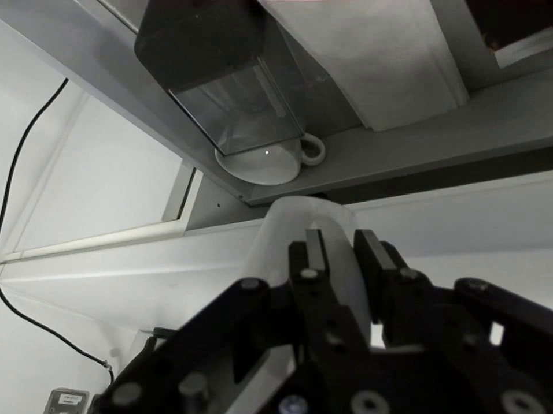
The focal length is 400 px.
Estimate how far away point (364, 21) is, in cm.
29.8
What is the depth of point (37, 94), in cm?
90.6
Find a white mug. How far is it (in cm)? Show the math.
Location: (268, 165)
Edges: (227, 170), (325, 153)
Size in pixels = √((325 - 227)² + (170 - 153)²) = 99 px
Actual size ≈ 11.9 cm
Distance = focal length × actual size / size in pixels = 400 × 11.9 / 99 = 48.1 cm
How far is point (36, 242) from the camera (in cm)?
72.0
